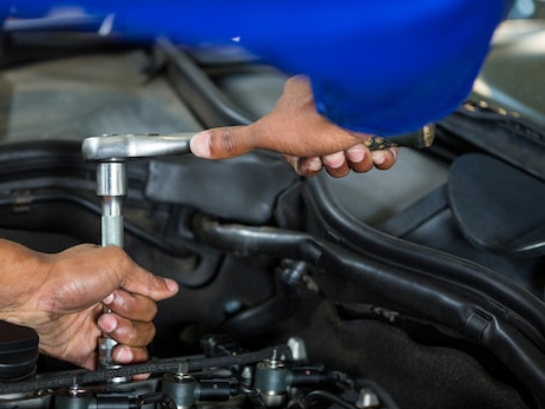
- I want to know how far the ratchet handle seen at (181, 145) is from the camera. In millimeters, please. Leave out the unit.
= 1068
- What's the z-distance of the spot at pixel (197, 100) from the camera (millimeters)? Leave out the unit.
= 1441
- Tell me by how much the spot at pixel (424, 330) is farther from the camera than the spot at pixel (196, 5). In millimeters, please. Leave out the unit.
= 412
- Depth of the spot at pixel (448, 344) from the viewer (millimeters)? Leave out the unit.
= 1121
